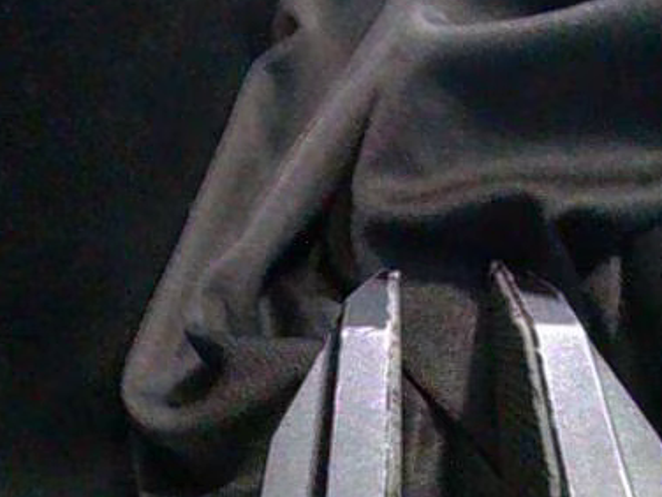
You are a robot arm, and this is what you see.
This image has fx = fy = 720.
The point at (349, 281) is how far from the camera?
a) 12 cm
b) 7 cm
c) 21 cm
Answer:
a)
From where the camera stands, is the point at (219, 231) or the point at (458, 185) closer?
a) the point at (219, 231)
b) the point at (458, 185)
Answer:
b)
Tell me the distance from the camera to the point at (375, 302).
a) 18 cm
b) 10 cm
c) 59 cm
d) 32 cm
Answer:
b)
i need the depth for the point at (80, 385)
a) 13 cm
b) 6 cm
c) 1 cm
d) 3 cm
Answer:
a)
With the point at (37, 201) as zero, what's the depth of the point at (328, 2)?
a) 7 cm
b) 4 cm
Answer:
a)
